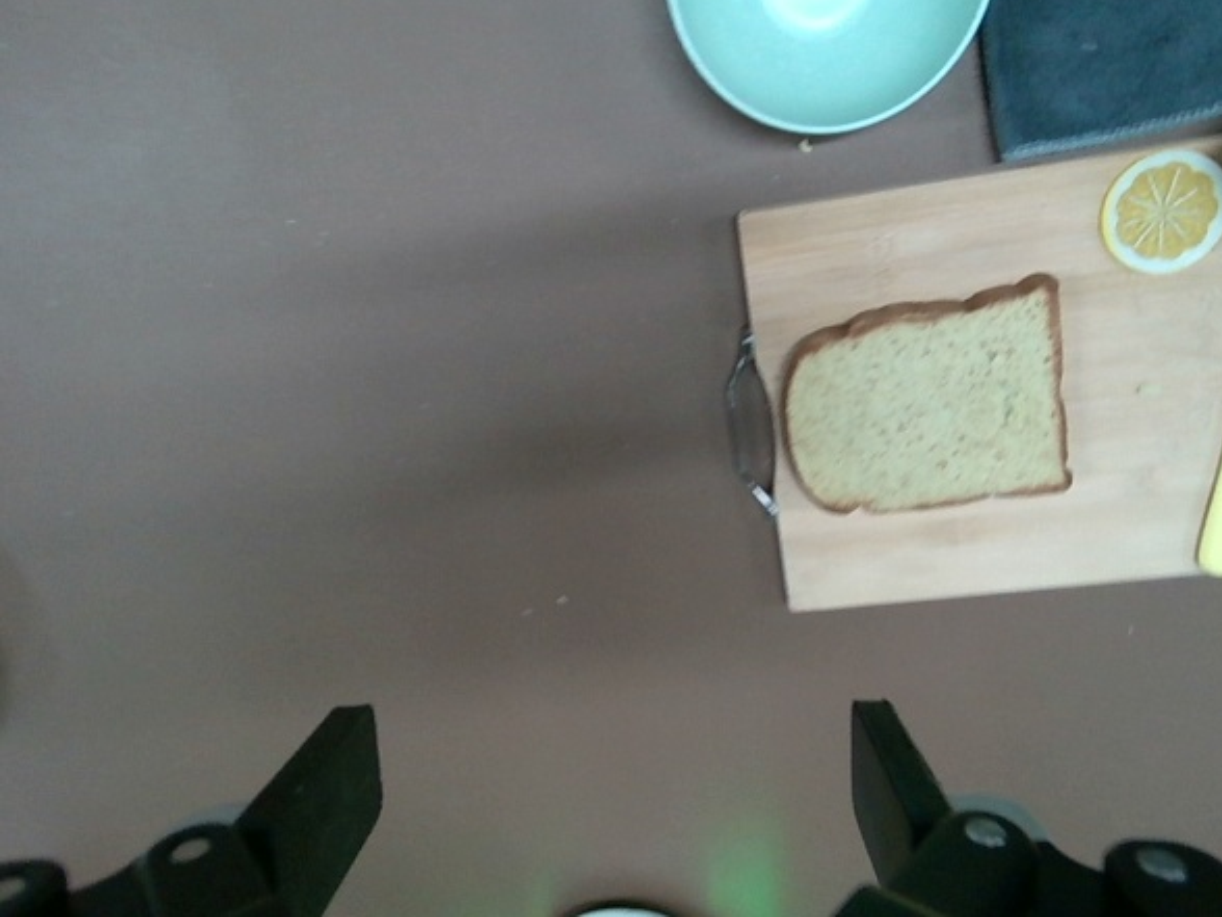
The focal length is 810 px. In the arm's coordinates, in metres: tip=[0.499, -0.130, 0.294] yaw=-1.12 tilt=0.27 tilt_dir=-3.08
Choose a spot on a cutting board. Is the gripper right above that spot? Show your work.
Cutting board: pixel (936, 541)
Going straight down, the gripper lands at: (700, 336)
Gap right in the image: about 0.136 m
Gap up in the image: about -0.118 m
Image right, in the arm's axes = (cos(yaw), sin(yaw)) = (cos(-1.12), sin(-1.12)) = (0.436, -0.900)
Image up, in the arm's axes = (-sin(yaw), cos(yaw)) = (0.900, 0.436)
Move = gap right * image right + gap up * image up = 0.136 * (0.436, -0.900) + (-0.118) * (0.900, 0.436) = (-0.047, -0.174) m
Goal = tip + move = (0.499, -0.130) + (-0.047, -0.174) = (0.452, -0.304) m
Distance to move = sqrt((-0.047)^2 + (-0.174)^2) = 0.180 m
Lined up (within 0.02 m)? 0.180 >= 0.02, so no
